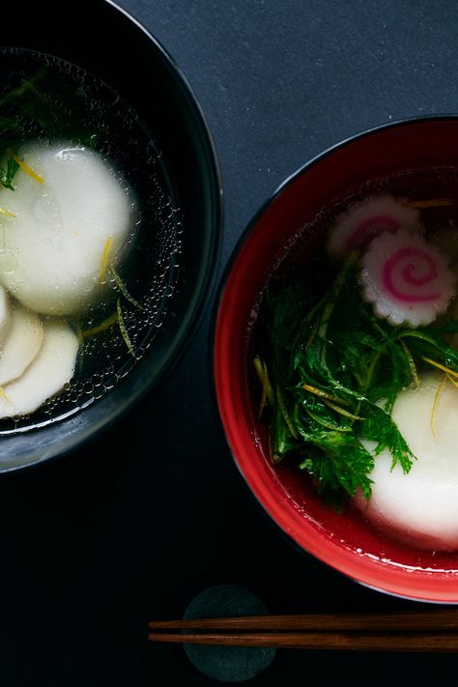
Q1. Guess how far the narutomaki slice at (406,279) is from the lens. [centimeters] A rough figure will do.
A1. ~44 cm

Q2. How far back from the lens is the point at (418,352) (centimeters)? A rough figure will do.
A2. ~44 cm

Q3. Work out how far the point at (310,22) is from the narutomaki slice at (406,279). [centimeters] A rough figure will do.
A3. ~10 cm

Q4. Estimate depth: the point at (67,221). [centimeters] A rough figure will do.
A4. ~44 cm

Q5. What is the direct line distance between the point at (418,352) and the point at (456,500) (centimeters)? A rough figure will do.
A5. ~5 cm

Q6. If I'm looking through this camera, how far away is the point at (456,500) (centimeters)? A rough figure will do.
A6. ~44 cm

